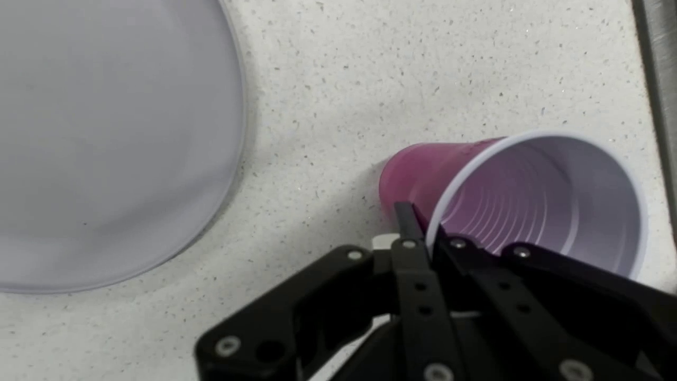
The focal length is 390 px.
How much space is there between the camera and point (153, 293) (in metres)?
0.280

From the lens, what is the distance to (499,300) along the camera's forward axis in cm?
9.3

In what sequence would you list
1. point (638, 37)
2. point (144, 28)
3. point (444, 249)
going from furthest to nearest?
point (638, 37), point (144, 28), point (444, 249)

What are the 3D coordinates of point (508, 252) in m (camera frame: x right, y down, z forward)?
(0.053, 0.019, 0.123)

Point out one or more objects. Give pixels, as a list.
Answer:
- magenta cup [418, 169]

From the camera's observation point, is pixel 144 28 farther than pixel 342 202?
No

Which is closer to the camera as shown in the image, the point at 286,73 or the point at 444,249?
the point at 444,249

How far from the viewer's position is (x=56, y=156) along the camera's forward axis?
0.236 metres

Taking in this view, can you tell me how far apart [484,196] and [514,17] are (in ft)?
0.398

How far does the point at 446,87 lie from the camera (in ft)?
0.841

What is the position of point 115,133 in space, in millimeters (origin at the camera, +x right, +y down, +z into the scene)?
(-137, -35, 237)

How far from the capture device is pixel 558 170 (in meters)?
0.164

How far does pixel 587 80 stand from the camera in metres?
0.267

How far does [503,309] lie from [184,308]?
0.843 feet

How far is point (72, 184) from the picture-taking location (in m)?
0.243

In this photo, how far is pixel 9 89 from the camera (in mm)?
221

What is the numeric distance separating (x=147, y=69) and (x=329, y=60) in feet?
0.352

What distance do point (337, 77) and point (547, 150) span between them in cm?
13.4
